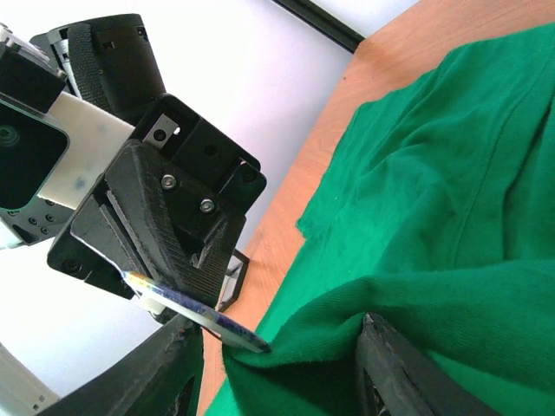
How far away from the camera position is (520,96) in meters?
0.174

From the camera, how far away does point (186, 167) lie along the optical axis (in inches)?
6.81

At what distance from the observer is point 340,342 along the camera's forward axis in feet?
0.282

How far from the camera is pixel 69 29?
20.1cm

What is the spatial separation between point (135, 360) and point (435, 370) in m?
0.055

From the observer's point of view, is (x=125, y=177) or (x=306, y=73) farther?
(x=306, y=73)

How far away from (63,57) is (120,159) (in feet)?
0.385

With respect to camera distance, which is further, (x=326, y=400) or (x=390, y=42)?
(x=390, y=42)

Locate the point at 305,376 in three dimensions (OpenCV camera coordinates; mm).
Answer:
(8, 45, 89)

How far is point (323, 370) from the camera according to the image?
90 mm

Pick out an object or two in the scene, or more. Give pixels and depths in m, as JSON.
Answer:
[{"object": "brooch", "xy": [186, 303], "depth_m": 0.085}, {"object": "clothing", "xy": [451, 173], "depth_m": 0.197}]

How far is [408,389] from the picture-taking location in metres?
0.060

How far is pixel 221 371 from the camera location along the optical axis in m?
0.429

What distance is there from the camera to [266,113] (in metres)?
0.701

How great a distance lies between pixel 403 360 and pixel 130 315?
31.77 inches

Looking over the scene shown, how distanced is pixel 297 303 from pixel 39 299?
0.676 meters

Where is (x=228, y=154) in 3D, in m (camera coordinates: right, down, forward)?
(-0.026, -0.028, 0.181)

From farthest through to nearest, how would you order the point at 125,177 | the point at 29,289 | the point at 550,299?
the point at 29,289
the point at 125,177
the point at 550,299
